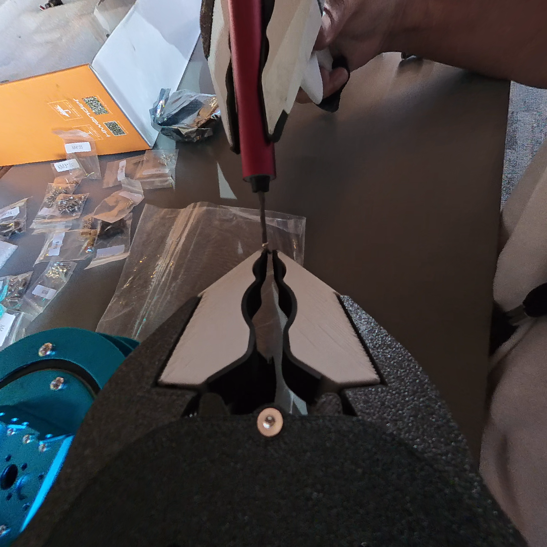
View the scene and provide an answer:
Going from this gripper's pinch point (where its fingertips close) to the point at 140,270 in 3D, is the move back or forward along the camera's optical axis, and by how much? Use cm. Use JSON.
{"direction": "forward", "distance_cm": 6.4}

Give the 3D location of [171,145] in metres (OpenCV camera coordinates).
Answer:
(-0.124, -0.156, 0.280)

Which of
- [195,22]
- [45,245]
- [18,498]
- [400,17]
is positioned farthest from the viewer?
[195,22]

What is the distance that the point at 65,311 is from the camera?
0.701 feet

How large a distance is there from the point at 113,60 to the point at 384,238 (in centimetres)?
31.2

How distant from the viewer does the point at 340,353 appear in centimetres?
7.2

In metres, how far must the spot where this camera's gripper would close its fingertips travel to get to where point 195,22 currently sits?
0.462

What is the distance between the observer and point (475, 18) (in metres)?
0.190

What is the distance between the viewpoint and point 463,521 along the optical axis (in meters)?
0.039

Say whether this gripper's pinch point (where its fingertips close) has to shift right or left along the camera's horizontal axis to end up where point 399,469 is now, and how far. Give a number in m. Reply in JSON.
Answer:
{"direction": "right", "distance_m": 0.024}

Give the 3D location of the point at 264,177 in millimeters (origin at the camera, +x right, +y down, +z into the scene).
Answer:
(-5, -55, 132)

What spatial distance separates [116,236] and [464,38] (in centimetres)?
37.3

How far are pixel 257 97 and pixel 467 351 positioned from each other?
19.7 centimetres

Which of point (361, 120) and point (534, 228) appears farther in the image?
point (361, 120)

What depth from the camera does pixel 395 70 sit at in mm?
262

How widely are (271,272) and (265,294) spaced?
19 millimetres

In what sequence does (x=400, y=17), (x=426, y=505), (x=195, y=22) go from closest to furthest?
1. (x=426, y=505)
2. (x=400, y=17)
3. (x=195, y=22)

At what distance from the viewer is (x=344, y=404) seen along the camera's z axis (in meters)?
0.060

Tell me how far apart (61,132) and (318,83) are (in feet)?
0.983

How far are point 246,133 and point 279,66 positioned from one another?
0.111 feet

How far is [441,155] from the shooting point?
0.680ft

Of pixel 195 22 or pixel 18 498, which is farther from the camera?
pixel 195 22

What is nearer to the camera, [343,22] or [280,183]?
[343,22]

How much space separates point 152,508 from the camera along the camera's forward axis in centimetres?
4.0

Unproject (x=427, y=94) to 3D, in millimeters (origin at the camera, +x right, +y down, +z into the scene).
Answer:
(161, -187, 239)

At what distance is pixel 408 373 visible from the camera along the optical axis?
0.218 ft

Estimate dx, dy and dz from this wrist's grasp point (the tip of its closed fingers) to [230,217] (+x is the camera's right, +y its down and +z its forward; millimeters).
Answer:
(-42, -39, 69)
